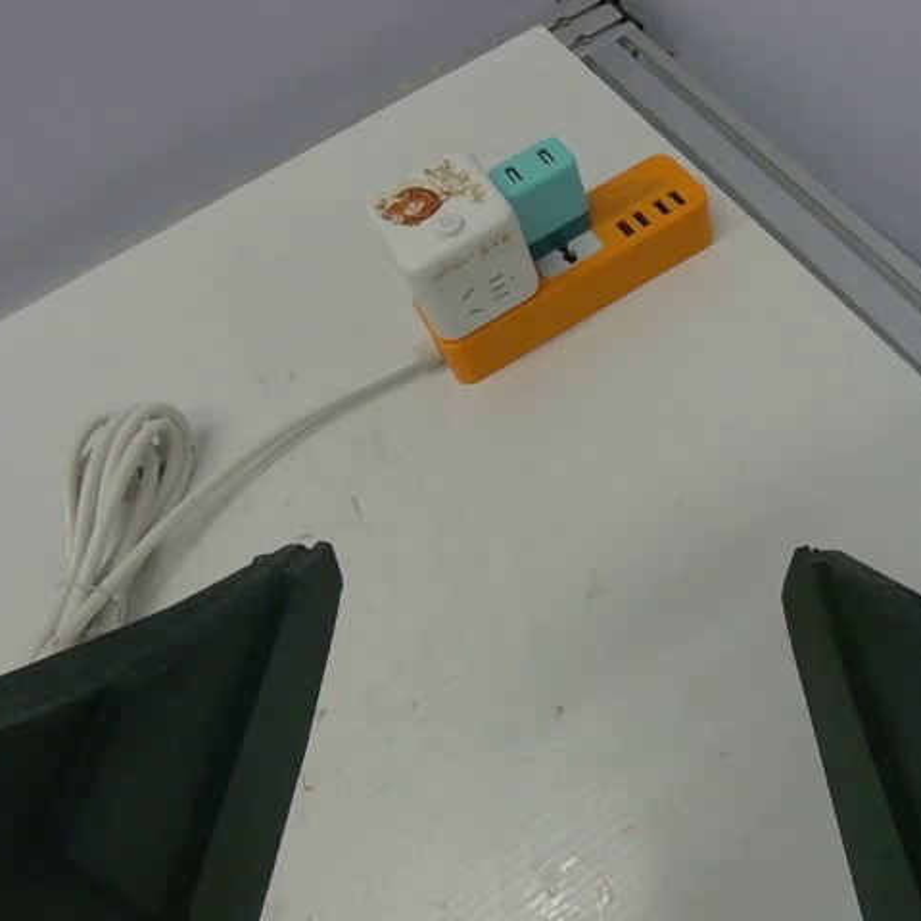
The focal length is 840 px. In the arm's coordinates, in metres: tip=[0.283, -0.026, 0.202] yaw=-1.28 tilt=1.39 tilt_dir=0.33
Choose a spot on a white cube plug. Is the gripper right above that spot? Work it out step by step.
White cube plug: at (455, 252)
Where the gripper would land: (673, 762)
Error right in the picture ~ -0.077 m
Error up in the picture ~ 0.204 m
Picture right, in the arm's axes = (cos(yaw), sin(yaw)) = (cos(-1.28), sin(-1.28)) = (0.287, -0.958)
Picture up, in the arm's axes = (-sin(yaw), cos(yaw)) = (0.958, 0.287)
Move = error right * picture right + error up * picture up = -0.077 * (0.287, -0.958) + 0.204 * (0.958, 0.287) = (0.173, 0.132) m
New position = tip + move = (0.283, -0.026) + (0.173, 0.132) = (0.456, 0.106) m
Length of the move = sqrt(0.173**2 + 0.132**2) = 0.218 m
Lined up (within 0.02 m)? 0.218 >= 0.02, so no
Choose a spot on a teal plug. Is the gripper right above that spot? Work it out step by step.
Teal plug: at (545, 187)
Where the gripper would land: (673, 762)
Error right in the picture ~ -0.040 m
Error up in the picture ~ 0.251 m
Picture right, in the arm's axes = (cos(yaw), sin(yaw)) = (cos(-1.28), sin(-1.28)) = (0.287, -0.958)
Picture up, in the arm's axes = (-sin(yaw), cos(yaw)) = (0.958, 0.287)
Move = error right * picture right + error up * picture up = -0.040 * (0.287, -0.958) + 0.251 * (0.958, 0.287) = (0.229, 0.110) m
New position = tip + move = (0.283, -0.026) + (0.229, 0.110) = (0.512, 0.084) m
Length of the move = sqrt(0.229**2 + 0.110**2) = 0.254 m
Lined up (within 0.02 m)? 0.254 >= 0.02, so no
